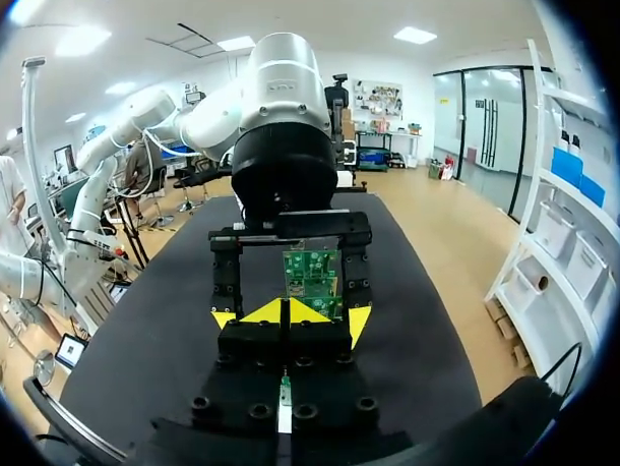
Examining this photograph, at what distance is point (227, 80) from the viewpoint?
332.5 centimetres

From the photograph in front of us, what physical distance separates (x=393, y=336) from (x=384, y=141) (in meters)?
4.387

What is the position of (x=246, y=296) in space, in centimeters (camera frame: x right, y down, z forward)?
(-11.9, 12.3, 38.6)

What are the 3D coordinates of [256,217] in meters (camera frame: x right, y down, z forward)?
(-0.042, -0.012, 0.167)

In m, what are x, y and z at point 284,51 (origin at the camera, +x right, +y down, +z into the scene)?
(-0.025, -0.206, 0.178)

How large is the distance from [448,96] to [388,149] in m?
1.902

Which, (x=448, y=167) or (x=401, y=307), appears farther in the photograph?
(x=448, y=167)

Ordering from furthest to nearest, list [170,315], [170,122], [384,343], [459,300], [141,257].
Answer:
[141,257] → [459,300] → [170,122] → [170,315] → [384,343]

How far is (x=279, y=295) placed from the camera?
389mm

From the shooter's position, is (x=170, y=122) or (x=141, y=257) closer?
(x=170, y=122)

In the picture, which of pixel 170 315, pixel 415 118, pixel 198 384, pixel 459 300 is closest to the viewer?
pixel 198 384

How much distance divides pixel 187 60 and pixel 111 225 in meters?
3.825

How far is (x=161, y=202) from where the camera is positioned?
9.586ft

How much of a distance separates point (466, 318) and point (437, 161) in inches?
139.38

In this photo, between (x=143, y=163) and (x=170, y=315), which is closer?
(x=170, y=315)

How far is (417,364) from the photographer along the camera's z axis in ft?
0.807

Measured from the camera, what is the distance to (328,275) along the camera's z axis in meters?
0.276

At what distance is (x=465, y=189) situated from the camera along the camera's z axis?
299.0 cm

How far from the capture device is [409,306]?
13.65 inches

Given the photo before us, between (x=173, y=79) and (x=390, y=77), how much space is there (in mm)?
4712

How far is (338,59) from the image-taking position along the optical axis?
313.5 centimetres

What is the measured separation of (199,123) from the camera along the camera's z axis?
24.1 cm

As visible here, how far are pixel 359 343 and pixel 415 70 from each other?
5.070m
